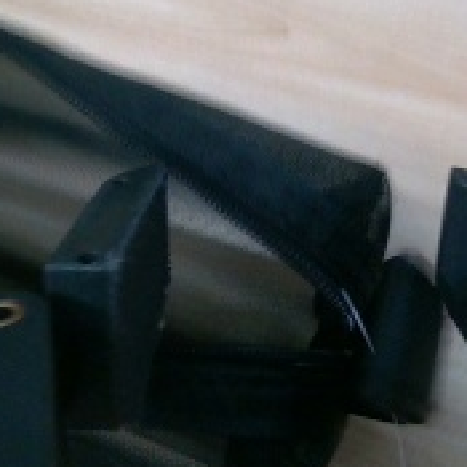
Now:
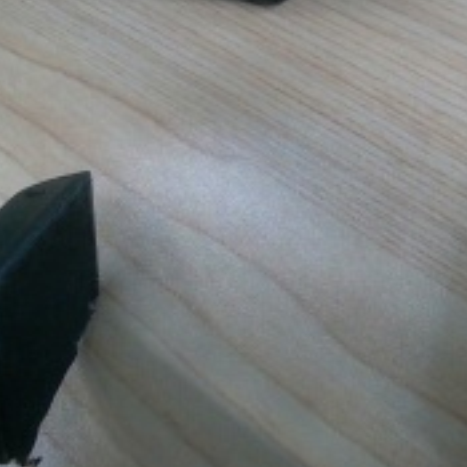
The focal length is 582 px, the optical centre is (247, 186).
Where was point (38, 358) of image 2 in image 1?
on the gripper
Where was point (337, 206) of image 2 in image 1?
out of view
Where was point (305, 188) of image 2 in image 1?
out of view
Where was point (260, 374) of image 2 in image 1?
out of view
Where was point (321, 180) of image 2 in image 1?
out of view
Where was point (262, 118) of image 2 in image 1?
out of view
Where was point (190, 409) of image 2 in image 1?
out of view
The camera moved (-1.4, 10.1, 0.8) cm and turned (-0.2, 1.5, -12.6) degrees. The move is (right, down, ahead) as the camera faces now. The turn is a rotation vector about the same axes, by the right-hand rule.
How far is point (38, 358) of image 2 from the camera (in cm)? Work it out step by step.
Match in image 1: it moves with the camera, so can't triangulate
Depth by eye: about 7.0 cm
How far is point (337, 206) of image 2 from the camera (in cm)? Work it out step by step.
Match in image 1: out of view, so can't triangulate
Depth by eye: about 11.1 cm
